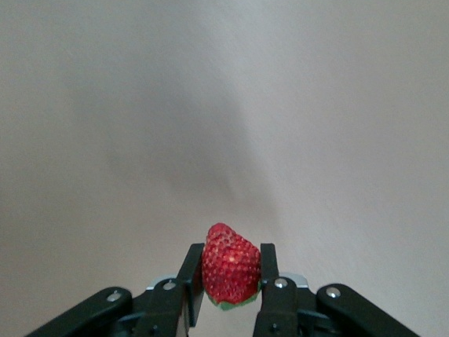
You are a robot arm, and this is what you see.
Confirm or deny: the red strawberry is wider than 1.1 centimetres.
Yes.

